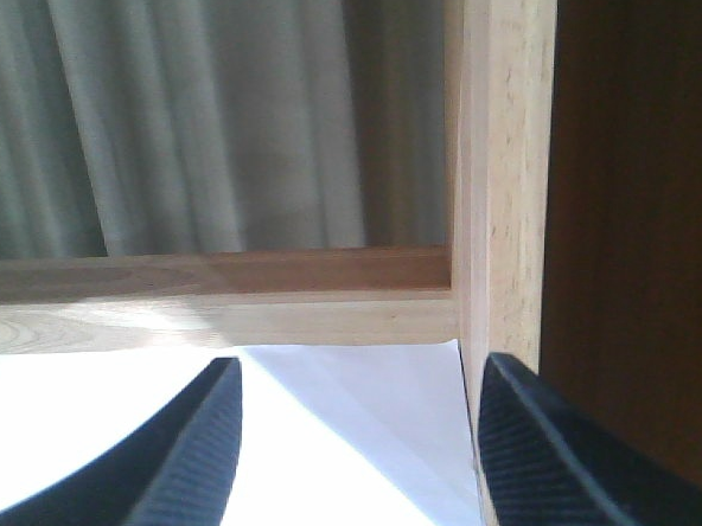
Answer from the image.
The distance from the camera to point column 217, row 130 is 23.7 inches.
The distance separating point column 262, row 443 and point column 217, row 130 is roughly 15.0 inches.
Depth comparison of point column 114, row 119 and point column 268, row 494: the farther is point column 114, row 119.
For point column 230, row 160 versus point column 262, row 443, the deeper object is point column 230, row 160.
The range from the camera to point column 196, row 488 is 3.5 inches.
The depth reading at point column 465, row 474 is 11.0 inches.
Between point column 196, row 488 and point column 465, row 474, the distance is 8.5 inches.
